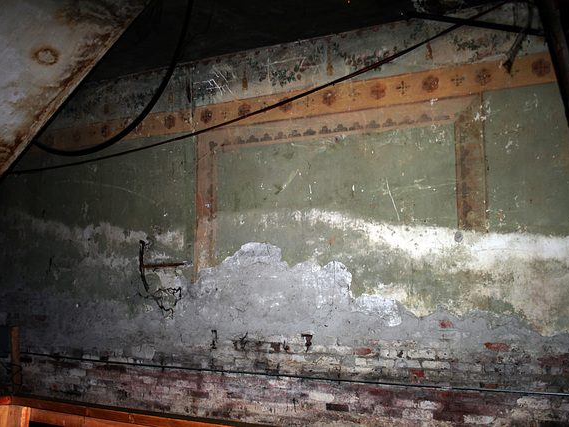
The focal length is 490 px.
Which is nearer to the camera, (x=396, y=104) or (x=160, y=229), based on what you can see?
(x=396, y=104)

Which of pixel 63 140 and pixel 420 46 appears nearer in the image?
pixel 420 46

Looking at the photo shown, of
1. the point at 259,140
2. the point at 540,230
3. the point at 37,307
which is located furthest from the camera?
the point at 37,307

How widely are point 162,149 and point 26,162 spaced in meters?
1.77

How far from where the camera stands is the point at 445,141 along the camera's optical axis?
3.48m

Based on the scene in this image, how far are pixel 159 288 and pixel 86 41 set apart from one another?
7.22 feet

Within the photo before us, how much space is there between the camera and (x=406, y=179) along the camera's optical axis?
3563 mm

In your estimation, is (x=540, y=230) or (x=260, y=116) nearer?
(x=540, y=230)

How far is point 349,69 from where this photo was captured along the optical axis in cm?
381

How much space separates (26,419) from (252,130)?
261 centimetres

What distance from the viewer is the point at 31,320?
4.88 m

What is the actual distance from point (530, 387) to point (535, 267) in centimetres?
76

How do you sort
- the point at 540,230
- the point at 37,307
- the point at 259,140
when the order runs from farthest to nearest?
1. the point at 37,307
2. the point at 259,140
3. the point at 540,230

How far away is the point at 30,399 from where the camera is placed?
2646mm

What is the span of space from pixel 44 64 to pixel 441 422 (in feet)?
11.1

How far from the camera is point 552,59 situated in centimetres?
310

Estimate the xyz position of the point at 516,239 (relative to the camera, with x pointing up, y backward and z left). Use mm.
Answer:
(-171, -3261, -1526)

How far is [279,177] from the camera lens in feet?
13.0

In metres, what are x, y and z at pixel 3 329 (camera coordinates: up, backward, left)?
(-1.18, -4.91, 2.87)

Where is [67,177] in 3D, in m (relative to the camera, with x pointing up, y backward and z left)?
(0.36, -4.85, 2.18)

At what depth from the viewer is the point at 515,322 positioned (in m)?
3.21

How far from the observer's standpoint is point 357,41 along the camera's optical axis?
12.4ft

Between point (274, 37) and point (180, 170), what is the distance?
1397mm
